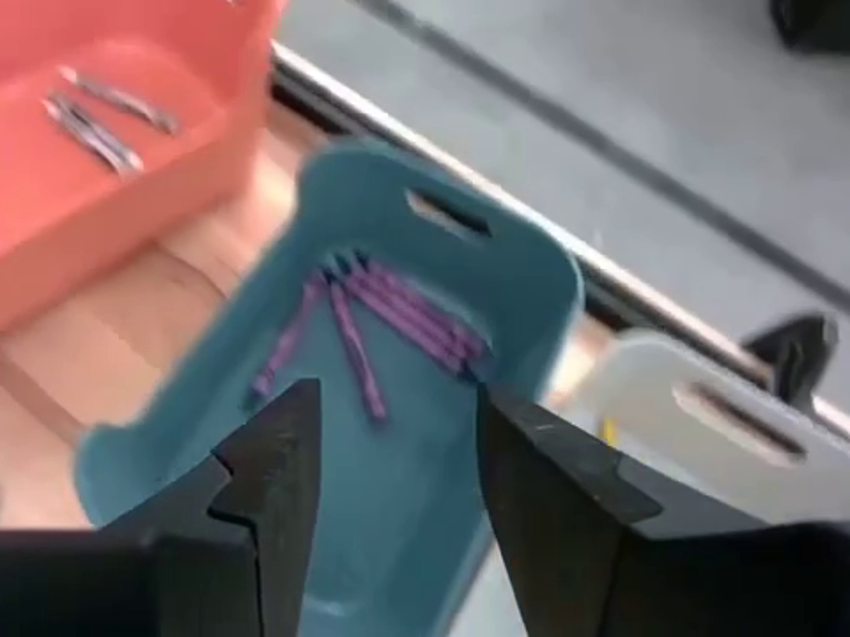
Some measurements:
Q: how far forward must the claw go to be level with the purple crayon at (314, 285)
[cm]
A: about 21.1 centimeters
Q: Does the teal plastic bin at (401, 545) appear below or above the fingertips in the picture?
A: below
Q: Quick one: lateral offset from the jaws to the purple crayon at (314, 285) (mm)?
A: 35 millimeters to the left
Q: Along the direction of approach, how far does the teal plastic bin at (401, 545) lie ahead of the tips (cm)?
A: about 11.6 centimeters
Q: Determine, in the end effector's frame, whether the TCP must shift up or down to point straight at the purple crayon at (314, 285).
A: down
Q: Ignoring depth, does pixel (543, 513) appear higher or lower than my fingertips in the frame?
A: lower
